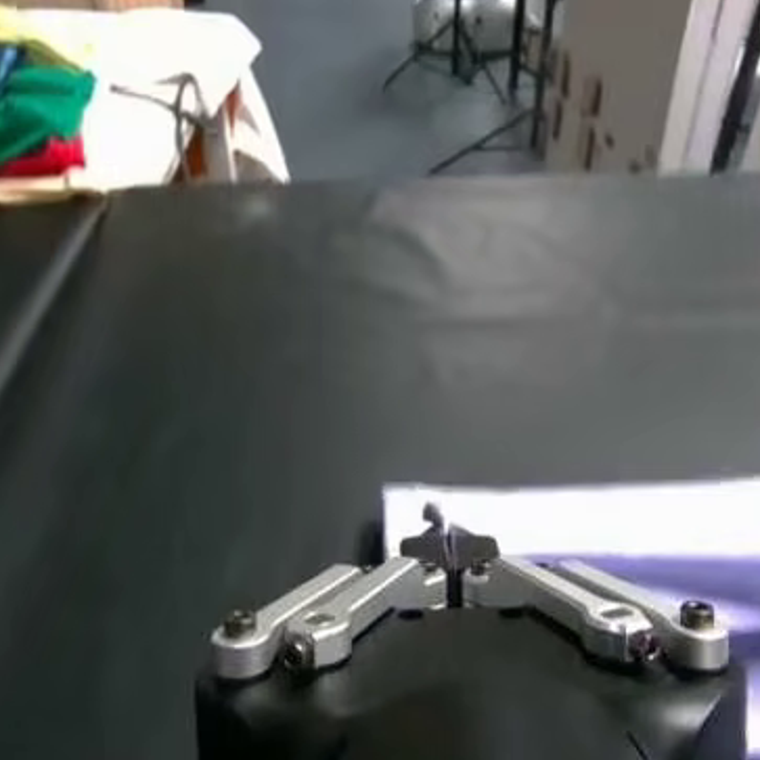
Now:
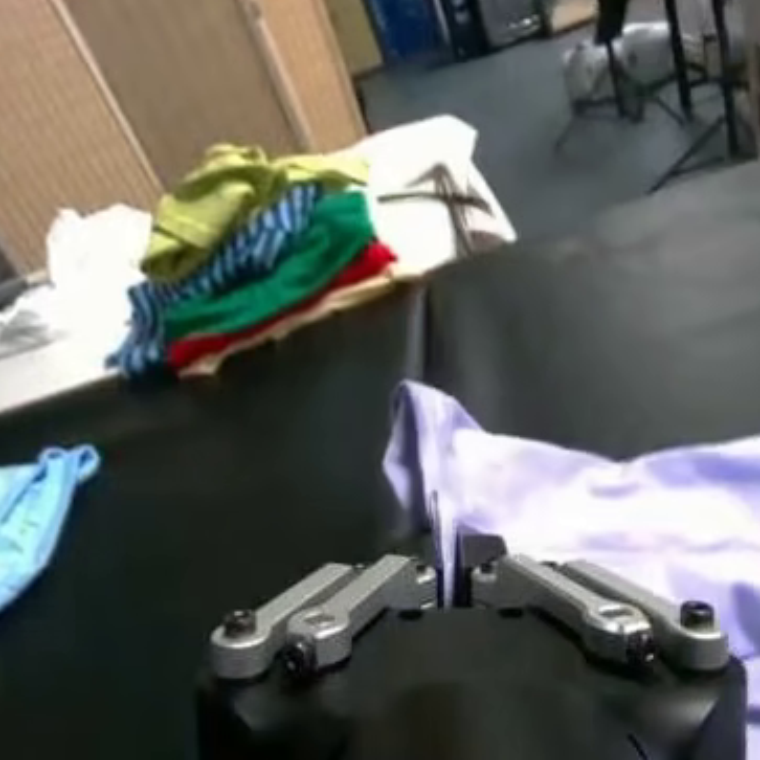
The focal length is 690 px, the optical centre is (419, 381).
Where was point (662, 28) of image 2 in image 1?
[510, 2]
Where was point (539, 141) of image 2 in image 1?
[369, 71]
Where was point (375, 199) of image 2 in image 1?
[107, 87]
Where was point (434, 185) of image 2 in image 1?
[175, 92]
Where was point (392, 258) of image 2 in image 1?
[78, 163]
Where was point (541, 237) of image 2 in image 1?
[239, 188]
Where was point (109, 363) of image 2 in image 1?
out of view
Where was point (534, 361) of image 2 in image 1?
[163, 318]
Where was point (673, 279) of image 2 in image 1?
[326, 270]
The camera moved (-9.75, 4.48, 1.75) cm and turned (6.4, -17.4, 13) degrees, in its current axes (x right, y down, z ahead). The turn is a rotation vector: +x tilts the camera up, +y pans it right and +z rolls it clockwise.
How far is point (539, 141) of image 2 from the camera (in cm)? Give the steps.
Same point in image 1: (369, 71)
Lens distortion: small
With the camera's turn undone = (369, 71) rotated by (-6.4, 17.4, -13) degrees = (519, 152)
Disparity in x = 519 - 539 = -20 px
Pixels from centre = 519 - 419 = 100 px
Depth = (focal length * move right - pixels from centre * move ahead) / disparity = (690 * (-9.75) - 100 * 1.75) / (-20) = (-6727.5 - 175) / (-20) = -6902.5 / (-20) = 345.1 cm
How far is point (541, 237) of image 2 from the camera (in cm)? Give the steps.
Same point in image 1: (239, 188)
Lens distortion: small
With the camera's turn undone = (239, 188) rotated by (-6.4, 17.4, -13) degrees = (425, 294)
Disparity in x = 425 - 541 = -116 px
Pixels from centre = 425 - 419 = 6 px
Depth = (focal length * move right - pixels from centre * move ahead) / disparity = (690 * (-9.75) - 6 * 1.75) / (-116) = (-6727.5 - 10.5) / (-116) = -6738 / (-116) = 58.1 cm
